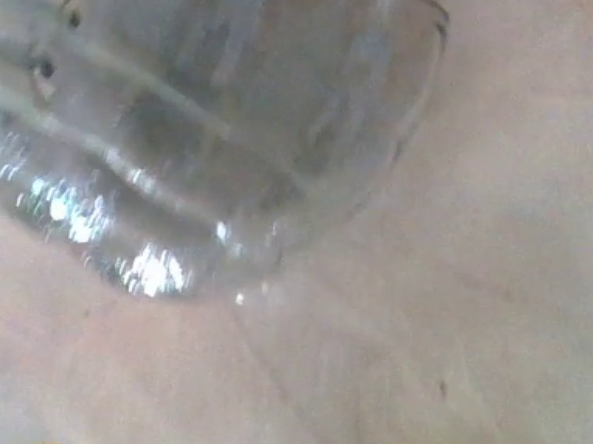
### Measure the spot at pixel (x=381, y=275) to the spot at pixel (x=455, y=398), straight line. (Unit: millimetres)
~26 mm

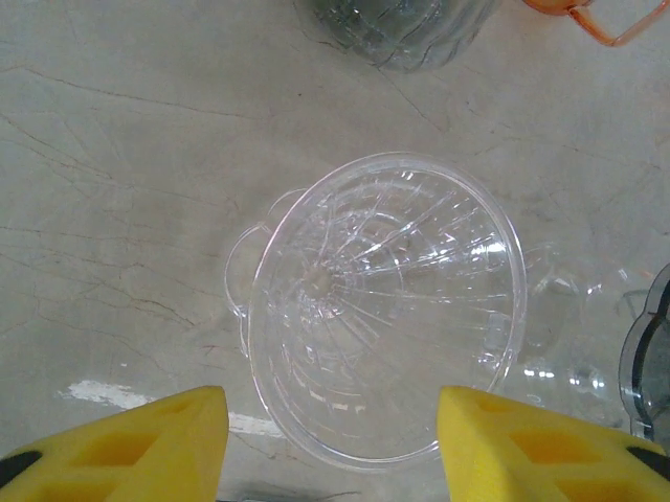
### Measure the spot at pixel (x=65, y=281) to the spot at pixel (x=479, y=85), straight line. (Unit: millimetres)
~239 mm

